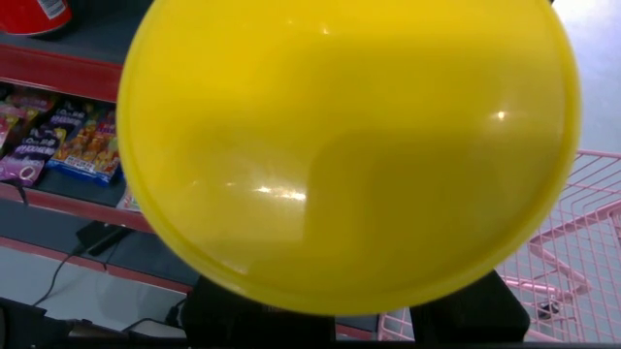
At what distance from the camera does pixel <62, 118> appear?
31.5 inches
Is pixel <88, 88> or pixel <97, 241> the nearer one?
pixel <88, 88>
how far apart pixel <29, 151> and pixel <43, 221>
17.8 inches
depth of pixel <29, 151>
29.7 inches
how much further back is pixel <43, 221> compared to pixel <64, 67>
29.7 inches
Let me know the depth of pixel <41, 49>.
12.9 inches
What's the length of the vector from pixel <88, 88> to pixel <62, 118>?
24.0 inches
